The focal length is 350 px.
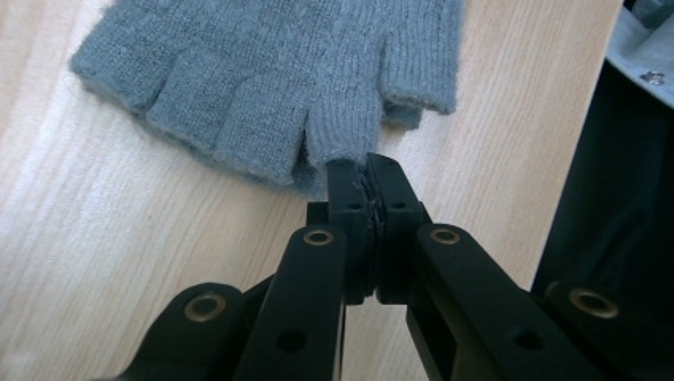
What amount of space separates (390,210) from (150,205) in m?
0.093

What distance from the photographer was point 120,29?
0.113 meters

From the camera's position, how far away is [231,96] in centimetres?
10.6

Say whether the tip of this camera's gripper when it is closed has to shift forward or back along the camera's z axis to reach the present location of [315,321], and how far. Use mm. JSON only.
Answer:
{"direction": "back", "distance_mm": 54}

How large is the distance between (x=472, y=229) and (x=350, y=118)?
0.078 m

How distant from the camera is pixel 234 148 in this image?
103 millimetres

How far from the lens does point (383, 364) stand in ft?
0.450

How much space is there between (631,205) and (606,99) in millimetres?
53

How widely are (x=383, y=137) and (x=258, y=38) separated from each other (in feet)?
0.198

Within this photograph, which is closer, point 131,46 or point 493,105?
point 131,46

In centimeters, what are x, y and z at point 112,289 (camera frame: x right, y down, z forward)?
(-8.0, 3.5, 12.1)

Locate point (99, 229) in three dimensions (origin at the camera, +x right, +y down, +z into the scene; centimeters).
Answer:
(-8.4, 1.4, 12.2)

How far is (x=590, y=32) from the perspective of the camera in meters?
0.161

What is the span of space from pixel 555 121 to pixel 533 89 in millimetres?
18

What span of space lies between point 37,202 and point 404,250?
0.126 metres

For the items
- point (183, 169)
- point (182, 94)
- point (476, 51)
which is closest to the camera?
point (182, 94)

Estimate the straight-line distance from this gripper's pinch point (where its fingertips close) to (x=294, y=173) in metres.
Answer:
0.023

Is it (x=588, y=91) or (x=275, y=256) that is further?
(x=588, y=91)

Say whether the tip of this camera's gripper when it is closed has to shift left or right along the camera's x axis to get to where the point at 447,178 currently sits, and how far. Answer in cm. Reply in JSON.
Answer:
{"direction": "right", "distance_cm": 4.2}

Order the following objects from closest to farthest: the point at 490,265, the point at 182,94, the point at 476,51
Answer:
the point at 490,265 < the point at 182,94 < the point at 476,51

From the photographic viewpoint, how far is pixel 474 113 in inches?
5.85

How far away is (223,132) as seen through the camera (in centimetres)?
10.4

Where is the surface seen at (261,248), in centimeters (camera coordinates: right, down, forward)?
(-2.9, 2.2, 13.1)

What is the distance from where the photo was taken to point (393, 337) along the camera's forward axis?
0.454ft

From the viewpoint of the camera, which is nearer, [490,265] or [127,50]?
[490,265]

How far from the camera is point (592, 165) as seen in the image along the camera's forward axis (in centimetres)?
16.2

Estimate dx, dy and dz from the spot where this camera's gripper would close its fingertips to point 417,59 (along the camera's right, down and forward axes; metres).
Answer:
(0.020, -0.037, 0.000)
